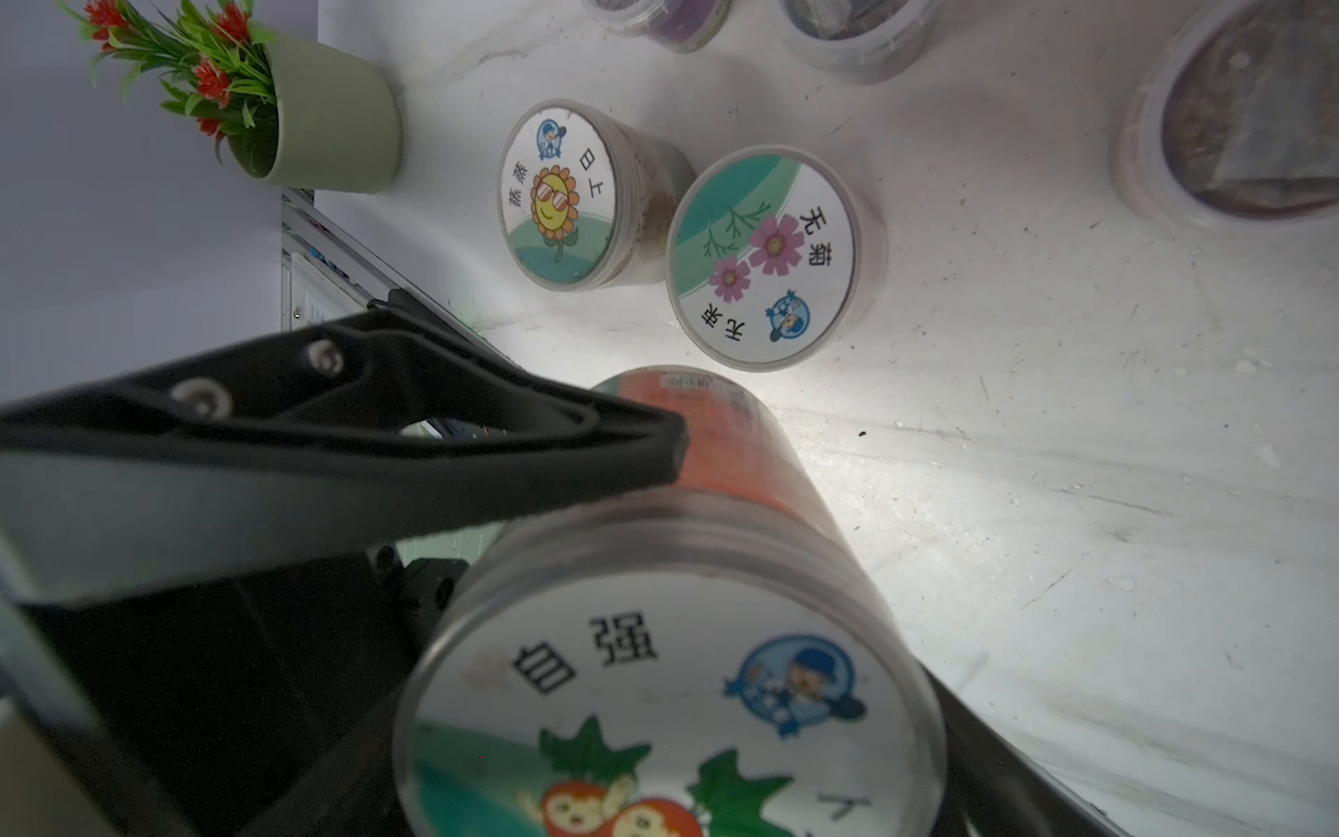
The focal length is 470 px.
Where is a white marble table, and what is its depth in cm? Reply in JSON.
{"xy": [1086, 434], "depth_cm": 21.9}
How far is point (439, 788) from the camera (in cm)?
6.3
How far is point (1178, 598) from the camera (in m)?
0.216
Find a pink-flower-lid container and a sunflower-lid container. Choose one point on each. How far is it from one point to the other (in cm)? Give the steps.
Pink-flower-lid container: at (761, 252), depth ≈ 18.8 cm
Sunflower-lid container: at (556, 193), depth ≈ 23.3 cm
Gap across the image ≈ 10.1 cm
Depth gap = 23.3 - 18.8 = 4.5 cm
Total distance = sqrt(gap across the image^2 + depth gap^2) = sqrt(10.1^2 + 4.5^2) = 11.1 cm
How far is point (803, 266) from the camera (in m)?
0.182
